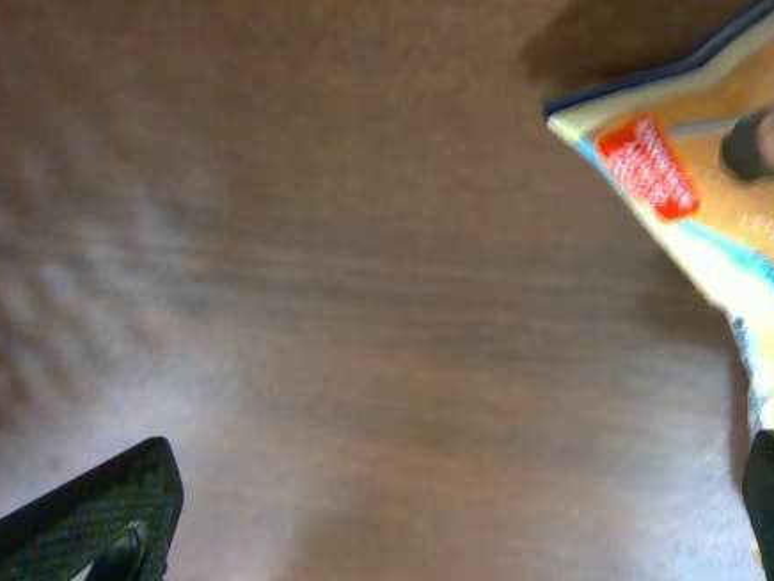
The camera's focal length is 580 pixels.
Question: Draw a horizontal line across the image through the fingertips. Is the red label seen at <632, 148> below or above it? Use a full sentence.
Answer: In the image, the red label seen at <632, 148> is above the fingertips.

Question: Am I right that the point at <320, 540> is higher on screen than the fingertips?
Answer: No.

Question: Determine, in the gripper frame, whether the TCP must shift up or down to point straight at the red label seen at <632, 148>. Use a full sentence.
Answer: In the gripper's frame, the vertical direction toward the red label seen at <632, 148> is up.

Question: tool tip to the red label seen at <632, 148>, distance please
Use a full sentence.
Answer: Measured at the fingertips, my distance to the red label seen at <632, 148> is 8.9 cm.

